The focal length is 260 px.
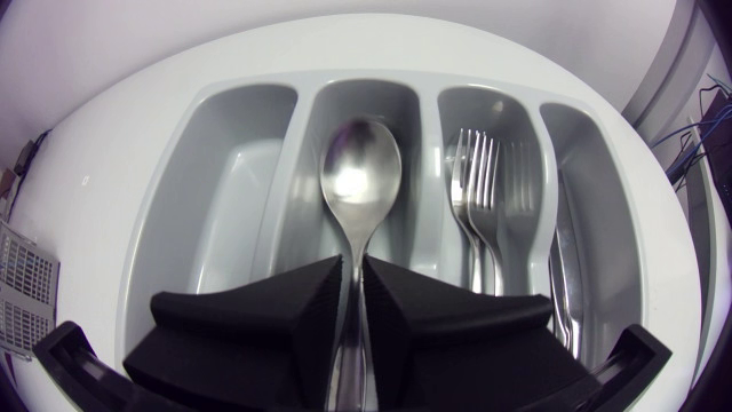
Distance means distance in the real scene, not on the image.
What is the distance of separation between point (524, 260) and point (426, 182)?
0.07 meters

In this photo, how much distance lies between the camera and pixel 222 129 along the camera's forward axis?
0.541 ft

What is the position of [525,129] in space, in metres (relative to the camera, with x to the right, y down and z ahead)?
(0.095, -0.035, 0.121)

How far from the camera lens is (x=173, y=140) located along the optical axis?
0.13 m

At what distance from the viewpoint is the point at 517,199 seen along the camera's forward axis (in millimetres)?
127

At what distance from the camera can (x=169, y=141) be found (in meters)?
0.13

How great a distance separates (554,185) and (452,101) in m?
0.07

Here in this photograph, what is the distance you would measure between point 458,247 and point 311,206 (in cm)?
8.5

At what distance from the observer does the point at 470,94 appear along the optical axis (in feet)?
0.43

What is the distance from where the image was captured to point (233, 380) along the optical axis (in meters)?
0.03

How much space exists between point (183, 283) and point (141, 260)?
0.122ft

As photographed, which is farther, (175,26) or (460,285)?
(175,26)

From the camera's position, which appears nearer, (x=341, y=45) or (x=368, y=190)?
(x=368, y=190)

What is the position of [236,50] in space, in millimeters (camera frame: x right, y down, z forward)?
(-162, -192, 288)

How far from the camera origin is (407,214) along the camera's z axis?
0.426 ft

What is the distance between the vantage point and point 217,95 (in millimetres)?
147

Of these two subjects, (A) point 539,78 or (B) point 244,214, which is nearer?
(B) point 244,214
